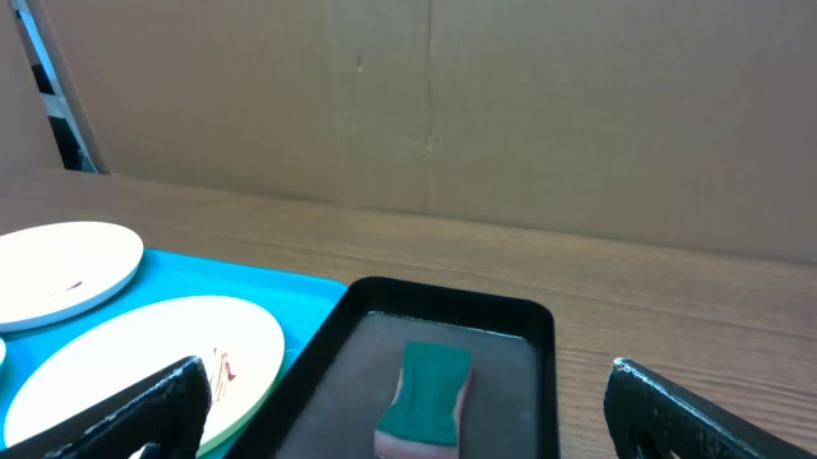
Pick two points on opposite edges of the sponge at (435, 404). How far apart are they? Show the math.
True span ≈ 4.7 cm
Endpoints: (394, 398), (461, 409)
Span in pixels = sqrt((461 - 394)^2 + (409 - 398)^2) = 68 px
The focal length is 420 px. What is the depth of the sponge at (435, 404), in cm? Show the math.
Depth = focal length * true span / span in pixels = 420 * 4.7 / 68 = 29.0 cm
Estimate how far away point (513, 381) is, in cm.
33.6
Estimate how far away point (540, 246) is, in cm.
56.0
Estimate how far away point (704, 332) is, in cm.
39.5
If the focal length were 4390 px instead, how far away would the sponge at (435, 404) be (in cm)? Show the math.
Depth = focal length * true span / span in pixels = 4390 * 4.7 / 68 = 303.4 cm
